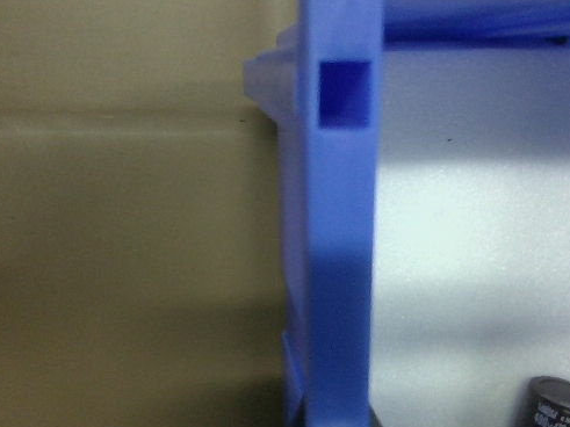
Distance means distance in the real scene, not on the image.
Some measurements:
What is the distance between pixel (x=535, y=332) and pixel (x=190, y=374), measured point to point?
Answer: Roughly 0.174 meters.
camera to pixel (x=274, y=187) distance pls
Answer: About 0.266 meters.
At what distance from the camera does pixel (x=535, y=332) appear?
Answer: It's roughly 0.246 meters from the lens.
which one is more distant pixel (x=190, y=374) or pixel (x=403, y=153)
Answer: Pixel (x=190, y=374) is further.
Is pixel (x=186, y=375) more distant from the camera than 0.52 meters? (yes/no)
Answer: no
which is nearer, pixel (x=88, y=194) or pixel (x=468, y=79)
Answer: That's pixel (x=468, y=79).
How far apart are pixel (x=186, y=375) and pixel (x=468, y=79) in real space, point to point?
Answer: Around 0.200 meters, point to point.
